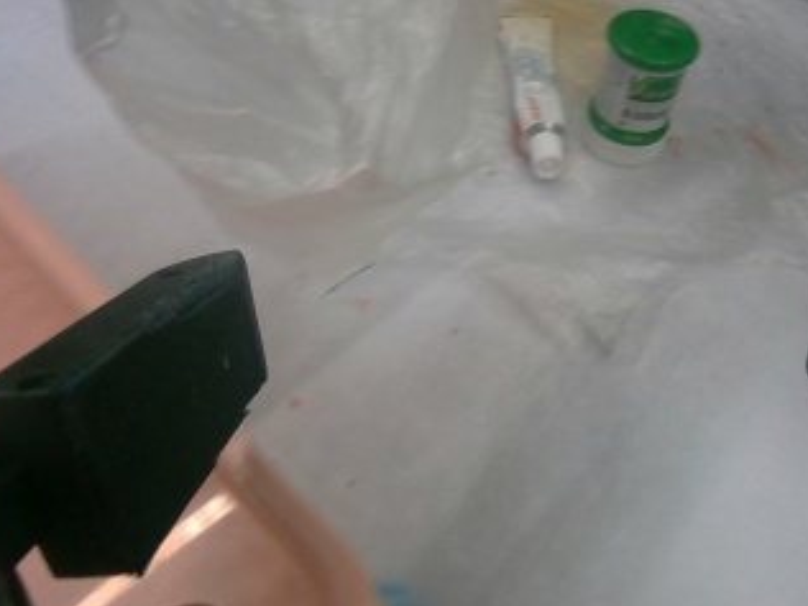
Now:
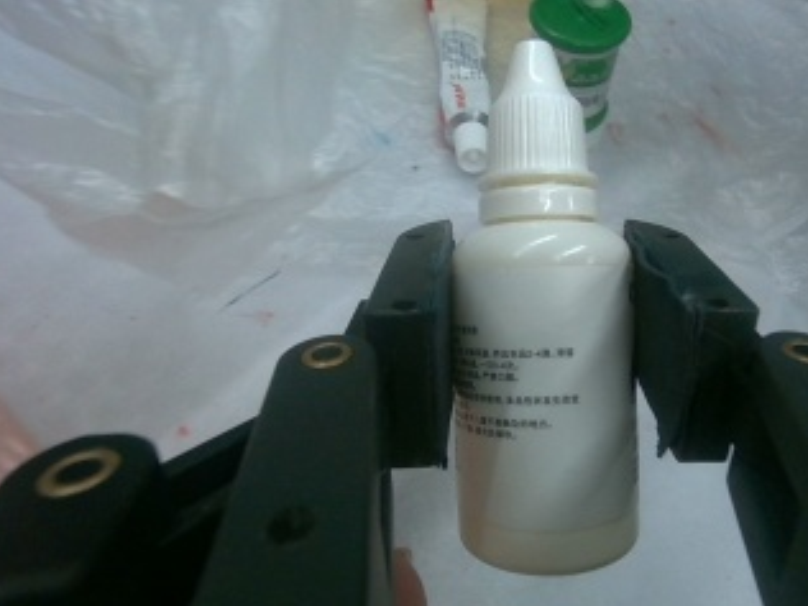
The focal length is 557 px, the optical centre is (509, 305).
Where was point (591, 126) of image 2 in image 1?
[655, 139]
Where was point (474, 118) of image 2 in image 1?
[548, 129]
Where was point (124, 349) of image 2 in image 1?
hidden
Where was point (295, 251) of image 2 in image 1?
[387, 246]
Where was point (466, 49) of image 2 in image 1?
[537, 65]
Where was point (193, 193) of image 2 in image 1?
[293, 190]
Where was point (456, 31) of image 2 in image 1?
[526, 49]
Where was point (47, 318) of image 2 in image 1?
hidden
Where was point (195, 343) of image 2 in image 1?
[302, 325]
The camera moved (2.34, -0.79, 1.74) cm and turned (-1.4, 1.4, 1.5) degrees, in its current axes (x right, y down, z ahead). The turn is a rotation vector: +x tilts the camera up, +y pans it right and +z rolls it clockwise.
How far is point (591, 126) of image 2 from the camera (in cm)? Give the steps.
Match in image 1: (655, 139)
Lens distortion: small
Corrected for the turn = (655, 139) rotated by (1.4, -1.4, -1.5) degrees = (637, 122)
Shift in x = 637 − 591 = 46 px
Pixels from centre = 637 − 509 = 128 px
Depth = (focal length × move right − pixels from centre × move ahead) ÷ shift = (557 × 2.34 − 128 × 1.74) ÷ 46 = (1303.38 − 222.72) ÷ 46 = 1080.66 ÷ 46 = 23.5 cm
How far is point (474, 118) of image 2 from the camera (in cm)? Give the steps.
Match in image 1: (548, 129)
Lens distortion: small
Corrected for the turn = (548, 129) rotated by (1.4, -1.4, -1.5) degrees = (530, 113)
Shift in x = 530 − 474 = 56 px
Pixels from centre = 530 − 509 = 21 px
Depth = (focal length × move right − pixels from centre × move ahead) ÷ shift = (557 × 2.34 − 21 × 1.74) ÷ 56 = (1303.38 − 36.54) ÷ 56 = 1266.84 ÷ 56 = 22.6 cm
